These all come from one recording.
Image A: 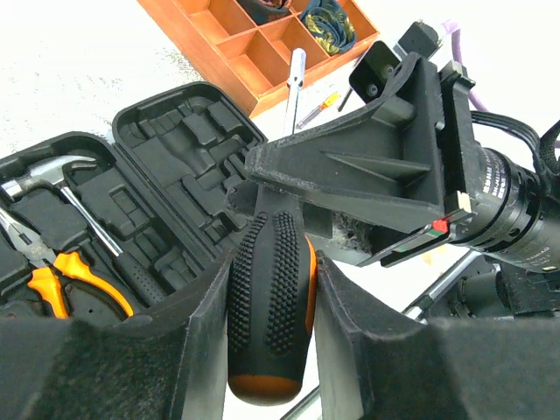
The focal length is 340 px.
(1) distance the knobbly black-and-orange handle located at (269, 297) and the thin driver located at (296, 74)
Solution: ~13.8 centimetres
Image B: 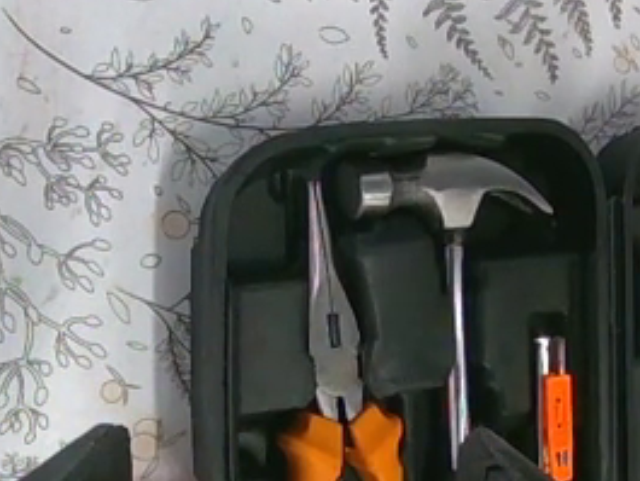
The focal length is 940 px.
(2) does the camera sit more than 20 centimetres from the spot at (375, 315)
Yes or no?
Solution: yes
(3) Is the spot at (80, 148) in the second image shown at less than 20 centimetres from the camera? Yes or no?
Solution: no
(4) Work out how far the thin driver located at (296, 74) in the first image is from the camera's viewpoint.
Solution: ~19.4 centimetres
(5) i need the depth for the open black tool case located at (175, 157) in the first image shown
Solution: ~36.0 centimetres
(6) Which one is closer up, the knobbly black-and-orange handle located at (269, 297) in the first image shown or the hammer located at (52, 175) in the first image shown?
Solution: the knobbly black-and-orange handle
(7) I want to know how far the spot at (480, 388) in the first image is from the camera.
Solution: ~3.0 centimetres
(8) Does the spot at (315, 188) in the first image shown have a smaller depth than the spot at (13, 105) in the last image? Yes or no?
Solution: yes
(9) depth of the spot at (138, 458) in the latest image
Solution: ~28.7 centimetres
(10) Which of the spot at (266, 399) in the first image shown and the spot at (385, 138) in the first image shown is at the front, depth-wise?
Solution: the spot at (266, 399) in the first image shown
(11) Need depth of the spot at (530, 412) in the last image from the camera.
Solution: ~32.1 centimetres
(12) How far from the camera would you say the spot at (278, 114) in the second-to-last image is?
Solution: ~47.7 centimetres
